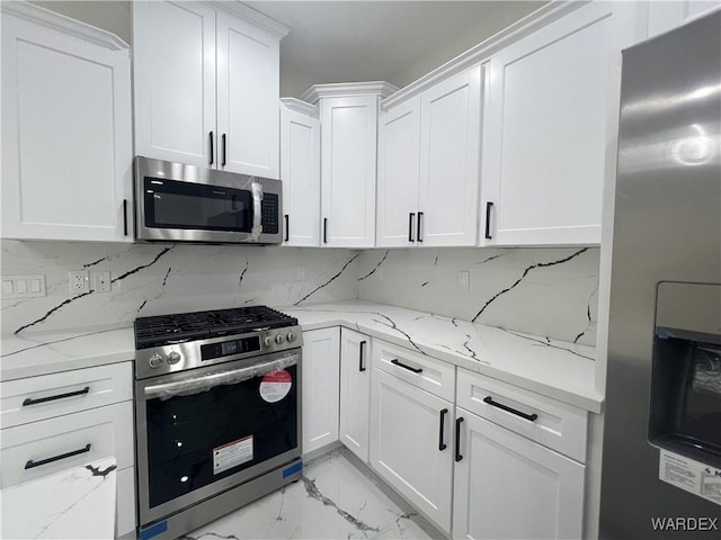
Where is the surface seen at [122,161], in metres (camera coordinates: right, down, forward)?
(-1.12, -0.51, 1.51)

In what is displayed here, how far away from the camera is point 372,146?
213 cm

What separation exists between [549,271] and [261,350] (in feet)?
5.03

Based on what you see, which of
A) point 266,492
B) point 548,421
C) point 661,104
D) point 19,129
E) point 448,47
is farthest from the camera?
point 448,47

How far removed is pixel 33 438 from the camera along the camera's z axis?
119 cm

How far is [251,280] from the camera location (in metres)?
2.30

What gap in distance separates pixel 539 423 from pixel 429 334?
0.64 m

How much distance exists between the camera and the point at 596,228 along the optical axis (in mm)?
1164

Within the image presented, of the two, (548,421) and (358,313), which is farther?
(358,313)

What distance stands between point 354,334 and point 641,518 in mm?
1366

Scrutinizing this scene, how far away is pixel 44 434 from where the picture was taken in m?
1.21

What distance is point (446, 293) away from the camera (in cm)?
214

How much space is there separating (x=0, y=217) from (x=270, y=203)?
113cm

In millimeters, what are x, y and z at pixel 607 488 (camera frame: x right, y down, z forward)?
(674, 597, 875)

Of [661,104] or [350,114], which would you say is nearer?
[661,104]

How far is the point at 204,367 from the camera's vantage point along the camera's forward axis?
151 centimetres

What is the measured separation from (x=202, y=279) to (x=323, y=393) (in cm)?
107

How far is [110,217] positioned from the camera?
4.94 feet

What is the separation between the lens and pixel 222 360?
1560 mm

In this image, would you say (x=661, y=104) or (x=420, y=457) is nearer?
(x=661, y=104)

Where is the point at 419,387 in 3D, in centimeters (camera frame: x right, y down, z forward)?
(28, 55, 151)

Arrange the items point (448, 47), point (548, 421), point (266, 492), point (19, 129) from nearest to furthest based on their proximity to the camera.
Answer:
1. point (548, 421)
2. point (19, 129)
3. point (266, 492)
4. point (448, 47)

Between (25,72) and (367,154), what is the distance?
1.64 meters
